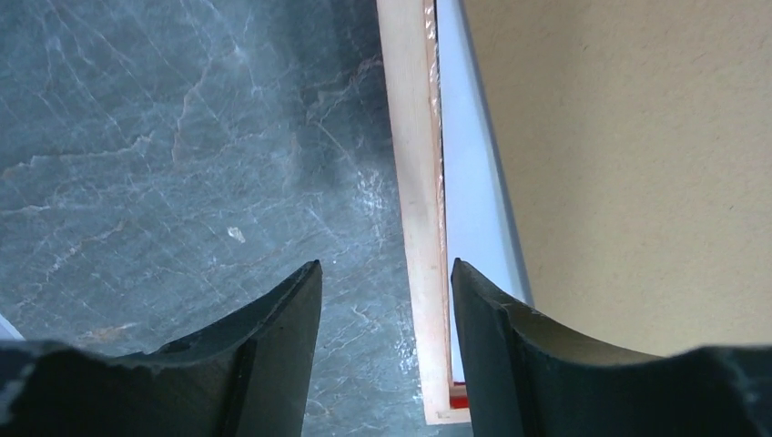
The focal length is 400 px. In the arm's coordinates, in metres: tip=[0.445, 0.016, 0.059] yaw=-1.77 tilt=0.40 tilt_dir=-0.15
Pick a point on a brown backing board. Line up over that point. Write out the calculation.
Brown backing board: at (628, 84)
Spot straight below the gripper: (389, 213)
Error right in the picture ≈ 0.098 m
Error up in the picture ≈ 0.061 m
Picture right, in the arm's axes = (cos(yaw), sin(yaw)) = (cos(-1.77), sin(-1.77)) = (-0.198, -0.980)
Picture up, in the arm's axes = (-sin(yaw), cos(yaw)) = (0.980, -0.198)
Move = error right × picture right + error up × picture up = 0.098 × (-0.198, -0.980) + 0.061 × (0.980, -0.198) = (0.040, -0.108) m
Target = tip + move = (0.445, 0.016) + (0.040, -0.108) = (0.485, -0.092) m
Distance to move = √(0.040² + (-0.108)²) = 0.115 m
Lined up before moving (within 0.02 m)? 0.115 ≥ 0.02, so no
